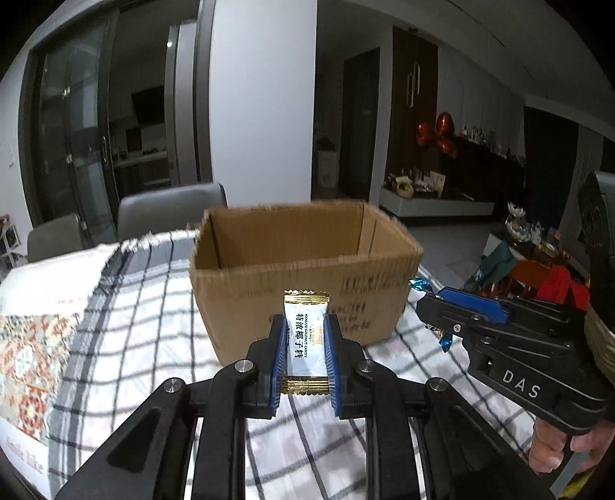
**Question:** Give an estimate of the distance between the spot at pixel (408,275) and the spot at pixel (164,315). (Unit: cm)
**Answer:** I get 35.8 centimetres.

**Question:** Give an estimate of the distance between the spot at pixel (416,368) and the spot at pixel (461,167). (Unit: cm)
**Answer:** I get 304.5 centimetres.

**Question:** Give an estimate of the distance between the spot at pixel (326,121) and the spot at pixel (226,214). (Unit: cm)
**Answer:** I get 355.8 centimetres.

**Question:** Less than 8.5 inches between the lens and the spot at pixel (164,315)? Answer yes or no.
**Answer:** no

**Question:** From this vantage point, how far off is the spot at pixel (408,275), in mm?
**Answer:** Roughly 234 millimetres.

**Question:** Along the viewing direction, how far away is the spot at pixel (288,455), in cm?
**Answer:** 17.7 centimetres from the camera.

